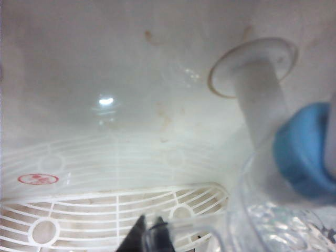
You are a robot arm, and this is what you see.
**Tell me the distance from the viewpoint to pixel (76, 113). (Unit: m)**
0.104 meters

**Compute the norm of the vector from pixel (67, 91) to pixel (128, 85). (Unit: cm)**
2.3 centimeters

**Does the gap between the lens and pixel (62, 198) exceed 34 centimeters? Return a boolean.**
False

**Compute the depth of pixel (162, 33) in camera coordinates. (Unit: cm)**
7.3 centimeters

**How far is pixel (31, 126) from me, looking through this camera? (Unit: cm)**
11.0 centimeters

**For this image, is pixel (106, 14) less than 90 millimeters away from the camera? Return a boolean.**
True

